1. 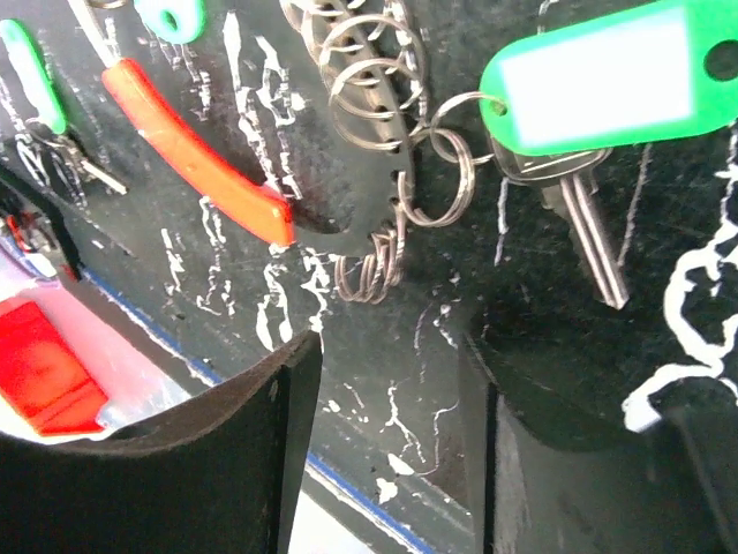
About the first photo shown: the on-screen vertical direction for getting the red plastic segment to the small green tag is up
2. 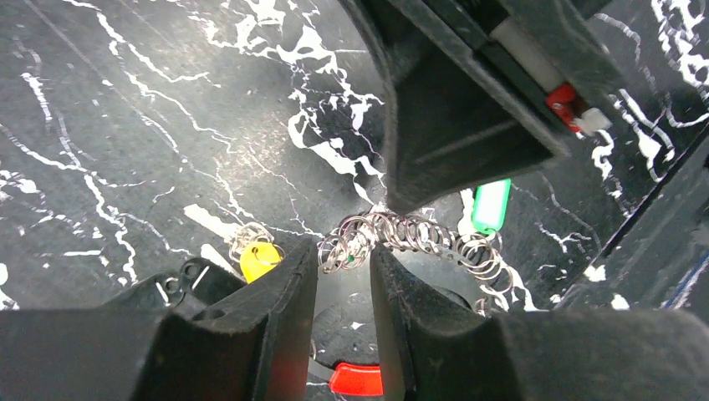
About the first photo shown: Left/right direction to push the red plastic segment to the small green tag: right.
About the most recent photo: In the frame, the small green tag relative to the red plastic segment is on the right.
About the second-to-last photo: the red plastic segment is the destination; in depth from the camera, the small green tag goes farther
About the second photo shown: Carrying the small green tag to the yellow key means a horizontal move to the left in the frame.
